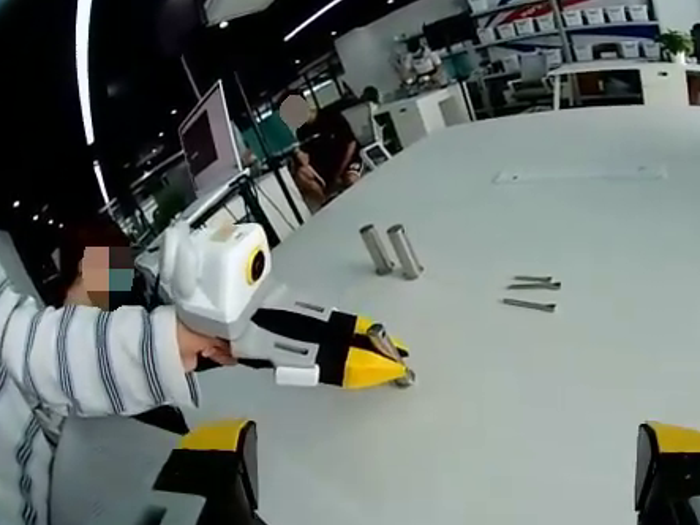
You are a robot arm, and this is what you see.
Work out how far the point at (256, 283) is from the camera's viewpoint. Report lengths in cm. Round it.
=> It's about 24 centimetres away.
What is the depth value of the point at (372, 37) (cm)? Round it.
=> The depth is 501 centimetres.
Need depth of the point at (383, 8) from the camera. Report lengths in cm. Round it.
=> Somewhere near 467 centimetres.
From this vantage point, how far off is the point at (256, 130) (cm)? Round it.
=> That's 189 centimetres.
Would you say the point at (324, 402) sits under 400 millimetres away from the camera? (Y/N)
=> Y
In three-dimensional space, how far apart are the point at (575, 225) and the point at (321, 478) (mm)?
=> 377 millimetres or so.
